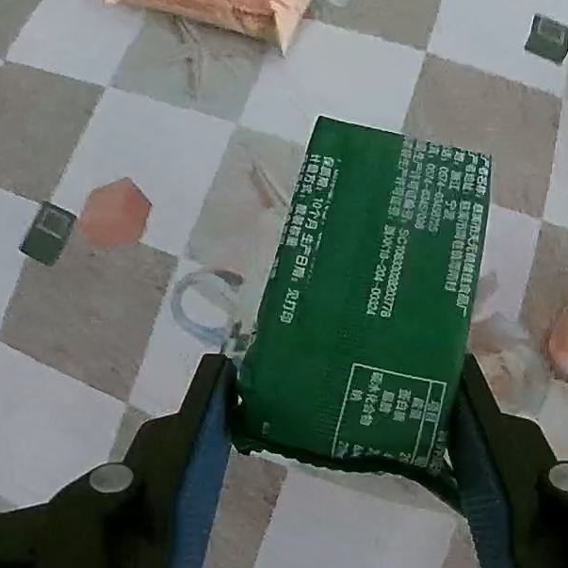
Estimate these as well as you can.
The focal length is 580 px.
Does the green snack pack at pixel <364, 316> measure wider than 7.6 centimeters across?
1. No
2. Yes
1
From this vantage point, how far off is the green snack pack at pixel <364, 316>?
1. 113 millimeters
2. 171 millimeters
1
